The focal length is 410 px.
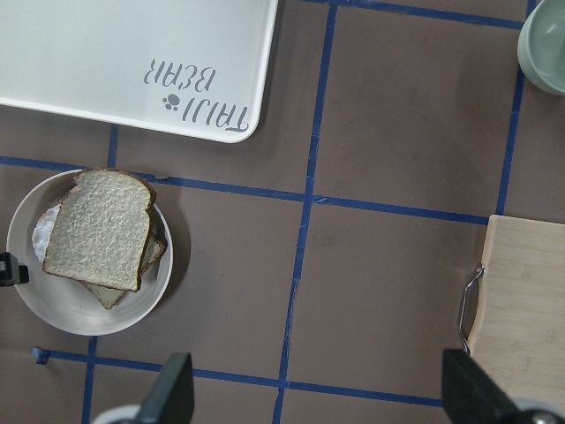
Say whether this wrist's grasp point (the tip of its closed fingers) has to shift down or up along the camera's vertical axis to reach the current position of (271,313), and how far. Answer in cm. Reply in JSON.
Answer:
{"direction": "down", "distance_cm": 6.9}

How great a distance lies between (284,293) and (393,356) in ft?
0.519

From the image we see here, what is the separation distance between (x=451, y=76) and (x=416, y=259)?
0.225m

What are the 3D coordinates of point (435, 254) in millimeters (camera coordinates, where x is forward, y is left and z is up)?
(507, -187, -53)

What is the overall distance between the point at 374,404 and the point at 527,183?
0.334 metres

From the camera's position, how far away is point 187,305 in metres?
0.514

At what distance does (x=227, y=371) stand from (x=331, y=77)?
1.268 ft

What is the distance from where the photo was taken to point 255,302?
0.513 m

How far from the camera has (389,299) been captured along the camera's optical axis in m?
0.512

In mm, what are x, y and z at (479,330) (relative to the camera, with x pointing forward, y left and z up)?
(497, -237, -144)

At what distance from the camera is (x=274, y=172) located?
50.2 cm

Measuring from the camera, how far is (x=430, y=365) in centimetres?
51.6

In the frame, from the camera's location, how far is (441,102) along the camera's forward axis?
19.47 inches

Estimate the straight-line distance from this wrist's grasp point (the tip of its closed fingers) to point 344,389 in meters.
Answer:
0.402

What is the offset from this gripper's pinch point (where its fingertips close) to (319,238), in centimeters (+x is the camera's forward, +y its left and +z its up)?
(34.7, -3.1, 2.6)

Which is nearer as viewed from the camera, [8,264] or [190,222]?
[8,264]

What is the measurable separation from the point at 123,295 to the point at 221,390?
0.566ft

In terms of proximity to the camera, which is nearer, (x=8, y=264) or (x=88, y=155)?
(x=8, y=264)

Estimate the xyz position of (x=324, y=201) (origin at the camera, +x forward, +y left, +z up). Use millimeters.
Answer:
(504, -49, 13)

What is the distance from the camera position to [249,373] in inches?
20.47

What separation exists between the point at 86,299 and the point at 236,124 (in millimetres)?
289

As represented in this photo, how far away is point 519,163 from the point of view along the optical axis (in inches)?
19.64

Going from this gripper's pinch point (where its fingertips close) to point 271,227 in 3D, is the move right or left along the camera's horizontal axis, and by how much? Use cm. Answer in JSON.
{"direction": "left", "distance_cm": 2.8}

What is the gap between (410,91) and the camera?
1.620ft
